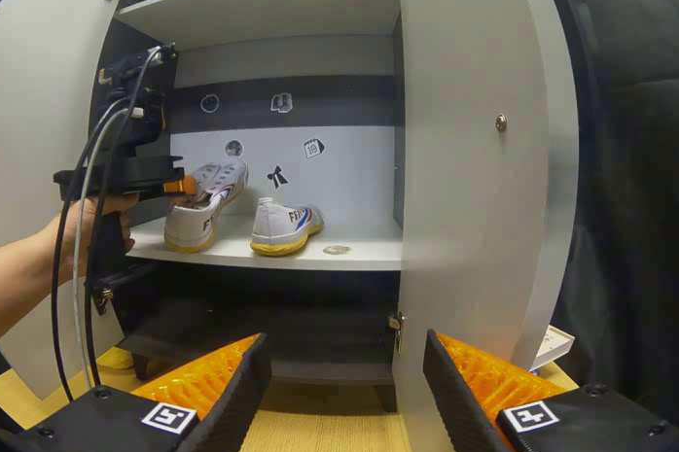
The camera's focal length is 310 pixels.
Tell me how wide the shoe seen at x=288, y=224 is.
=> 7.2 cm
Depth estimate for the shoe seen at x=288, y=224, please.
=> 38.0 cm
